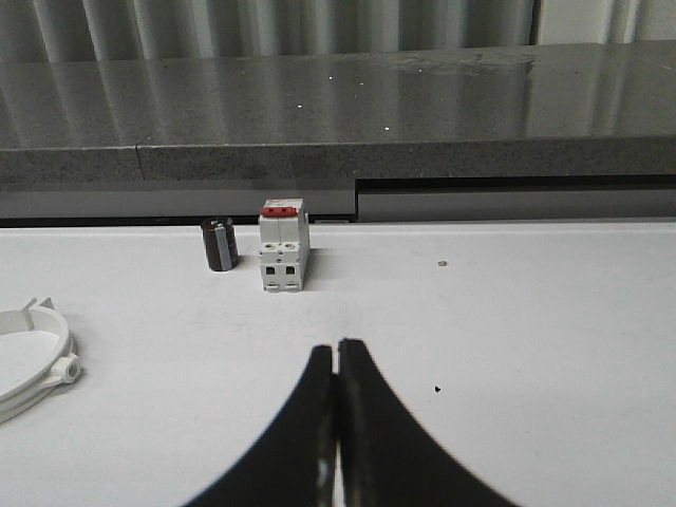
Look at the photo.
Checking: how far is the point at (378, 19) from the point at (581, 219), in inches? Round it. 26 in
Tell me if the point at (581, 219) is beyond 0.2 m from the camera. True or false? true
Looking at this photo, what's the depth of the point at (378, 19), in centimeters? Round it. 105 cm
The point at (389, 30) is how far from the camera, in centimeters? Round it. 105 cm
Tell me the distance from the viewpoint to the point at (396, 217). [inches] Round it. 23 in
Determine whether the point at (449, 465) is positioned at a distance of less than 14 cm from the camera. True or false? true
